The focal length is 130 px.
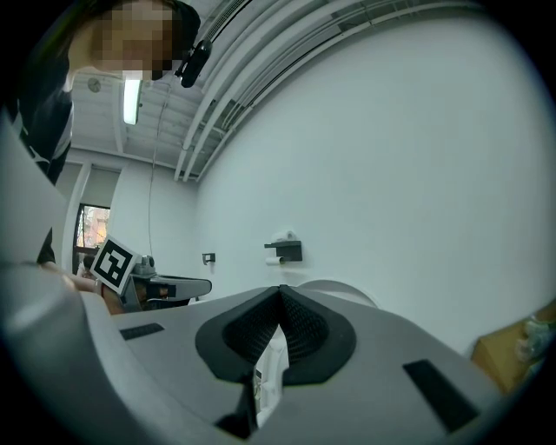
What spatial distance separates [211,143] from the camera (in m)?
1.804

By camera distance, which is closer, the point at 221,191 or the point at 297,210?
the point at 297,210

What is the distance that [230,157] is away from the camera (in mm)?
1358

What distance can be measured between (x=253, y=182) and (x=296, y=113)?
1.915 feet

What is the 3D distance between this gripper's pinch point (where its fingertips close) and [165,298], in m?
0.166

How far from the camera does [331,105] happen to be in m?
0.553

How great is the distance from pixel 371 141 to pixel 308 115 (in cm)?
44.3

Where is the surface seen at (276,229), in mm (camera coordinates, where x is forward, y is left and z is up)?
(739, 7, -42)

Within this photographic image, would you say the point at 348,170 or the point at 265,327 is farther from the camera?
the point at 348,170

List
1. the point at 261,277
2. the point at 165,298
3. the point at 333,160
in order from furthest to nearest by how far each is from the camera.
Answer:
the point at 261,277, the point at 333,160, the point at 165,298

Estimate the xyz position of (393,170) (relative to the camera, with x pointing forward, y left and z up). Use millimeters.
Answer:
(361, -416, 185)

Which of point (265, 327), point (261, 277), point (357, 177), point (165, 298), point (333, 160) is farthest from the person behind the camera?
point (261, 277)

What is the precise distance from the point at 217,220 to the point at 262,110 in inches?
48.08

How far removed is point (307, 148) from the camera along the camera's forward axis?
0.642 meters

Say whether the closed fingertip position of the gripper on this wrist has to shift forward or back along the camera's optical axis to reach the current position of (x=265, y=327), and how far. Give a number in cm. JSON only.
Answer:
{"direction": "back", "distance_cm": 3.1}

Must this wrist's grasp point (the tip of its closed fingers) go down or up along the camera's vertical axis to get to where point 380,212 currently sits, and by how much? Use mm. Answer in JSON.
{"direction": "up", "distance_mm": 88}

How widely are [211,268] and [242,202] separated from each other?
0.932 metres

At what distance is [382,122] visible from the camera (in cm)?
37.8

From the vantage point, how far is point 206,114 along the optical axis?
1.214 meters

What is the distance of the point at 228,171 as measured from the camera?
1332 mm

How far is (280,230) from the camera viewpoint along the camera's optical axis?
0.717m

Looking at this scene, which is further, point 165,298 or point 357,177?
point 357,177

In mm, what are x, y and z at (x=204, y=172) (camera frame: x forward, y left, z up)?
(2095, 1312, 895)

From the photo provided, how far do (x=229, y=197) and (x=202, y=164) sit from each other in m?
1.632

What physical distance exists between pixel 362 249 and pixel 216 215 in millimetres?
1408

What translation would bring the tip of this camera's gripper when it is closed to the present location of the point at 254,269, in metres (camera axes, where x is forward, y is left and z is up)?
(0.736, 0.152, -0.265)

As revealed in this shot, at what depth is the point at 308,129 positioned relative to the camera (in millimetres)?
648
